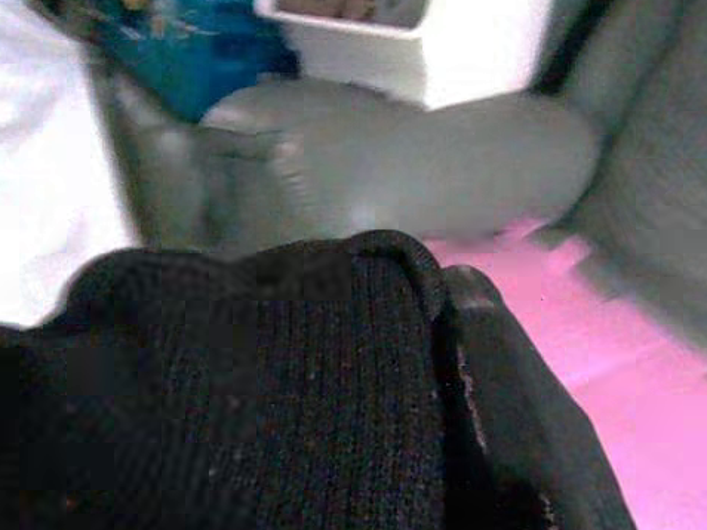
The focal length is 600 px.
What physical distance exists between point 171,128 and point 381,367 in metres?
1.165

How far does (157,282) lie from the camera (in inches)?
2.89

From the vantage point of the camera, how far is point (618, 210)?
982 mm

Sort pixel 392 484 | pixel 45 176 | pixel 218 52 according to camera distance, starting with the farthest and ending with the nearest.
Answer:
1. pixel 218 52
2. pixel 45 176
3. pixel 392 484

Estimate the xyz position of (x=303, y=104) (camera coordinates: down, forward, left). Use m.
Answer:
(-0.261, 0.968, 0.081)

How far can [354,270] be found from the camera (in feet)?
0.246

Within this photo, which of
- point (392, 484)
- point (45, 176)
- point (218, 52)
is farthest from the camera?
point (218, 52)

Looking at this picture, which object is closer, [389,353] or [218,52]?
[389,353]

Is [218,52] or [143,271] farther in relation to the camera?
[218,52]

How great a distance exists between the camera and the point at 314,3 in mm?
993

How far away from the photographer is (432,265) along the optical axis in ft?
0.258

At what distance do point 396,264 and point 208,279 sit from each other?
0.024m

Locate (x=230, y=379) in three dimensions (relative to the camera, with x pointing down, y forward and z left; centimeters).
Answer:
(1.2, 6.4, 1.3)

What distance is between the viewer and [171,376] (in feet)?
0.208

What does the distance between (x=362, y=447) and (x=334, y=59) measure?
1.042 meters

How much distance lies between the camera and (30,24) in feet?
2.109

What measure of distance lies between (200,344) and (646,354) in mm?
845

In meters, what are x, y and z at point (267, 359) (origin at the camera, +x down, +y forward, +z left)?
(0.010, 0.065, 0.009)

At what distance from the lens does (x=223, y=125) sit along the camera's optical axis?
0.981m

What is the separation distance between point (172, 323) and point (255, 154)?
902 millimetres

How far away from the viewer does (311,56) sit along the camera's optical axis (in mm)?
1066

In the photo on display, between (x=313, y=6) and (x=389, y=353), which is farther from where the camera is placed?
(x=313, y=6)

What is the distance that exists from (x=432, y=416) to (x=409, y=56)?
92.0cm
